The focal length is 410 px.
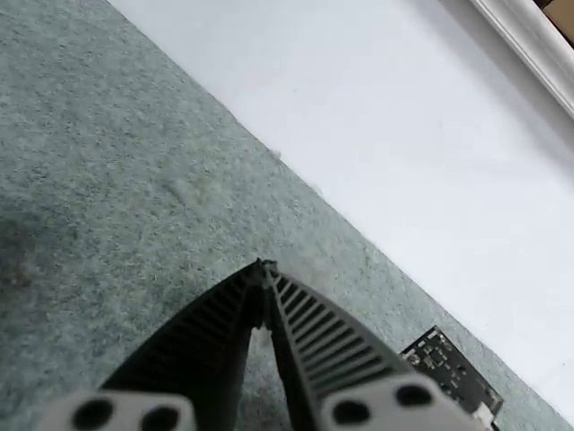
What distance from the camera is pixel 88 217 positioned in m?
0.24

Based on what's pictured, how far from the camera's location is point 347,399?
0.08 meters

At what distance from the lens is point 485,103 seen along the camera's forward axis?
39.4 centimetres

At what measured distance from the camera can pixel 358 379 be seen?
86 millimetres

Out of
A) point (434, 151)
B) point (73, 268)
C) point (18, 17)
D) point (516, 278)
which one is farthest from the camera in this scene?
point (516, 278)

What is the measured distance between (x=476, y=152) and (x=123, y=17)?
1.276 ft

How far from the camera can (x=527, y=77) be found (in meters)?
0.38

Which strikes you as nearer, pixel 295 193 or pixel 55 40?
pixel 55 40

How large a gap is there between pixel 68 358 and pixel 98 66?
0.25 meters

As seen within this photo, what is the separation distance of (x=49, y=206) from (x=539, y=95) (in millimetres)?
415

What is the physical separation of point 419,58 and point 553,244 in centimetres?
25.5

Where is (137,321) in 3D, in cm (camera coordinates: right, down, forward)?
(-8.2, 5.8, 22.3)

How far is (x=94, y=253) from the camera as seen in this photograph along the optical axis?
0.23 metres

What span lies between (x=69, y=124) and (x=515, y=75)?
0.38 metres

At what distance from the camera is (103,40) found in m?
0.37

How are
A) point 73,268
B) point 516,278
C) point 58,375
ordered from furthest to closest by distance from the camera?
point 516,278 > point 73,268 > point 58,375

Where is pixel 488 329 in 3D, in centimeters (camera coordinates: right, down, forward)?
(25.8, 14.6, 52.1)

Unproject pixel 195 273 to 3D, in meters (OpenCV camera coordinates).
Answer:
(-0.061, 0.039, 0.272)

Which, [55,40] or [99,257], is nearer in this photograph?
[99,257]

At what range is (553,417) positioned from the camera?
0.54 meters

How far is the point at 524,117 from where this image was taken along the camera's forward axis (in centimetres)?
39.3

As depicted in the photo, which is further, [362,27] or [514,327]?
[514,327]

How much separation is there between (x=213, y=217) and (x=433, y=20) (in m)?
0.27
